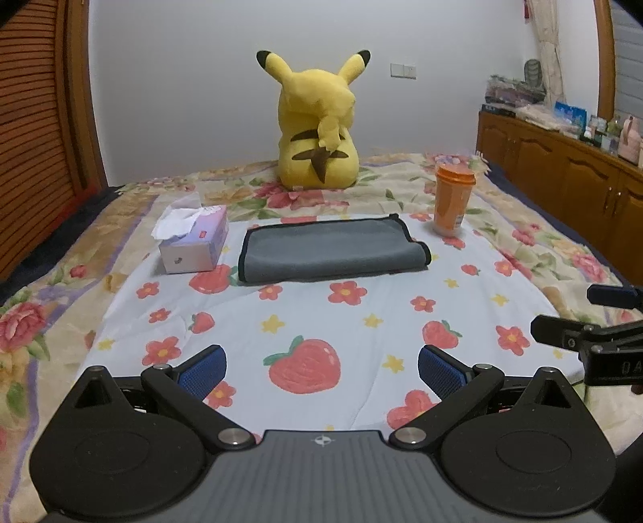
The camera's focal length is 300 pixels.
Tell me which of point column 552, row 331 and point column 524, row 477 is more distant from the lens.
Point column 552, row 331

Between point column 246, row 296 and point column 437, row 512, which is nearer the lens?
Point column 437, row 512

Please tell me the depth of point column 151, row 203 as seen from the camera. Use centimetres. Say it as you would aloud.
Seventy-five centimetres

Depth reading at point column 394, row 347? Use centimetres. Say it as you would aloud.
Thirty-three centimetres

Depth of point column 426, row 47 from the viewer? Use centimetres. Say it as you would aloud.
One hundred thirty-seven centimetres

